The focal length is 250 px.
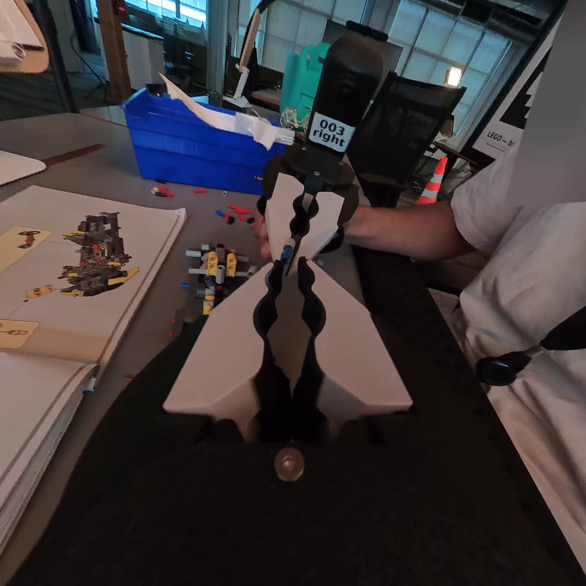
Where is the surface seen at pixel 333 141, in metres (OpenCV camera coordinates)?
(0.039, -0.148, 0.241)

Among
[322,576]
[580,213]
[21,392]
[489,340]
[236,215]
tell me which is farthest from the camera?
[236,215]

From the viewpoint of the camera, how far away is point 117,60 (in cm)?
313.7

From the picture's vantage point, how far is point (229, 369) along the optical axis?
0.074m

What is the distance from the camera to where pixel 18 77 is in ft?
10.062

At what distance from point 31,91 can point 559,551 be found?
4766 mm

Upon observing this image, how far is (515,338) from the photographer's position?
280 mm

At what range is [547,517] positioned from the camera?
0.543 ft

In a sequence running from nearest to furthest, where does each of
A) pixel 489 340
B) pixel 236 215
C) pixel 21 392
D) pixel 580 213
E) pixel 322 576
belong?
pixel 322 576, pixel 21 392, pixel 580 213, pixel 489 340, pixel 236 215

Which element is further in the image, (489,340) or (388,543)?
(489,340)

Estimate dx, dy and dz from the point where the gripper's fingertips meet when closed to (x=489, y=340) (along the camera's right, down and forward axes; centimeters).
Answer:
(24.1, 7.2, 14.9)

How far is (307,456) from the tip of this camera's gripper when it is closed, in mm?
112

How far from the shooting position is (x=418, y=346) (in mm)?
259

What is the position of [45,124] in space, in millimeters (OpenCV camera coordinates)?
(-501, -341, 497)

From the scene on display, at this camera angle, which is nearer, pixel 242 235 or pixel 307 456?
pixel 307 456

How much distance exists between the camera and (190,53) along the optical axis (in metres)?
4.837

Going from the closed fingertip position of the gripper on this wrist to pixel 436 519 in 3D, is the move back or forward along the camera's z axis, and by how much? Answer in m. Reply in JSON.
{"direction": "back", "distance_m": 0.110}

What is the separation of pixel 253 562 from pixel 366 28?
734.2 centimetres

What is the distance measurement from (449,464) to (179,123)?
1.584ft

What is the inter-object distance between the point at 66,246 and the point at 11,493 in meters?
0.229

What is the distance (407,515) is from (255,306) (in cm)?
7.5

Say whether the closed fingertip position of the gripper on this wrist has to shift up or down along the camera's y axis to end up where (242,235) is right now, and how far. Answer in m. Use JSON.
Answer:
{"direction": "up", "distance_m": 0.072}

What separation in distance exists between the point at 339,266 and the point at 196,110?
30.3cm

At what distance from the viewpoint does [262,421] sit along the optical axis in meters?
0.182

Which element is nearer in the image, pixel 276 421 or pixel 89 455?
pixel 89 455

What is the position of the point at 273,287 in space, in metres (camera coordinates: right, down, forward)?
(-0.010, -0.003, 0.119)

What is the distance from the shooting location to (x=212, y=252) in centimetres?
21.5
